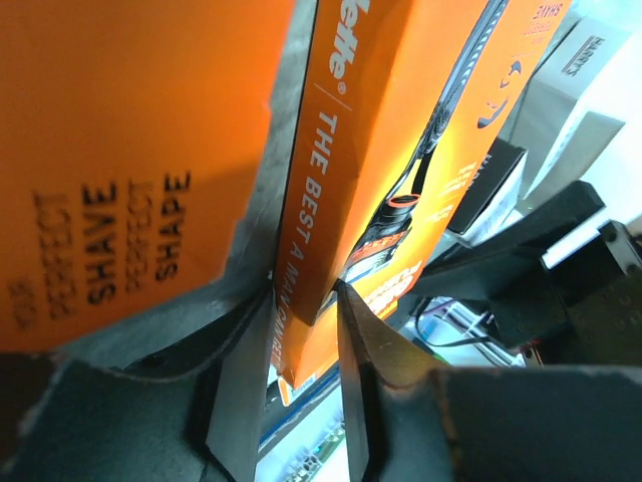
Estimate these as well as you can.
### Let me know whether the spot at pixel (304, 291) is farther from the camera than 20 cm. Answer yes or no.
no

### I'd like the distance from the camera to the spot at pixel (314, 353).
16.6 cm

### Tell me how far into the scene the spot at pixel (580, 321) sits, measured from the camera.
21.0 cm

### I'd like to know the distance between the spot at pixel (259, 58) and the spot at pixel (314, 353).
12.2 cm

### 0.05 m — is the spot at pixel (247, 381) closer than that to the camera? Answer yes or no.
no

